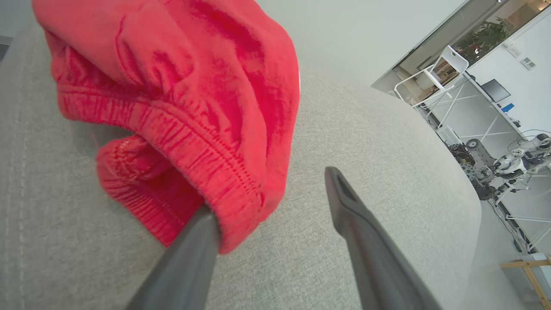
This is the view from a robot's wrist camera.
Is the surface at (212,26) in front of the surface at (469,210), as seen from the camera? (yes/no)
Yes

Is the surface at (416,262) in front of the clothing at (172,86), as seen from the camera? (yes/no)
No

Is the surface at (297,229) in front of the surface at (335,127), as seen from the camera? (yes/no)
Yes

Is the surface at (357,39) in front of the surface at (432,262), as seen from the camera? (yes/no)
No

